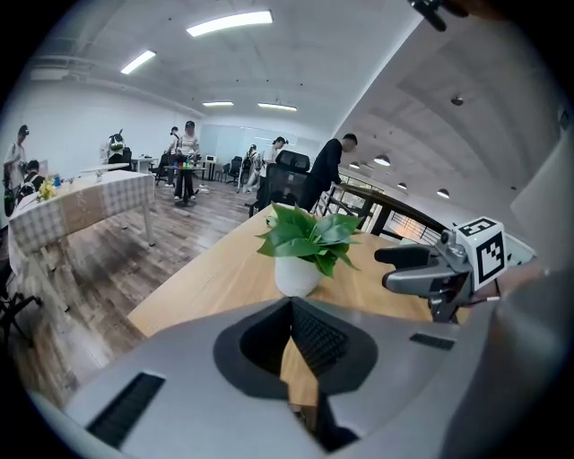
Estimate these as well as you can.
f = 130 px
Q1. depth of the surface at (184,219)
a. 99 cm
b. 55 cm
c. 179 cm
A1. c.

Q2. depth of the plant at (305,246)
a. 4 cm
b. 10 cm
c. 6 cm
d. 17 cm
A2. d.

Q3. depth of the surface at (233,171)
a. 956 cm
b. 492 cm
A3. b.

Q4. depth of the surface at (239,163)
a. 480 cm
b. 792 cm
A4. a.

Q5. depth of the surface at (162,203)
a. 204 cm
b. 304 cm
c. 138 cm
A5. a.

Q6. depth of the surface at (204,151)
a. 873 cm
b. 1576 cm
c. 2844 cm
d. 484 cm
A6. d.

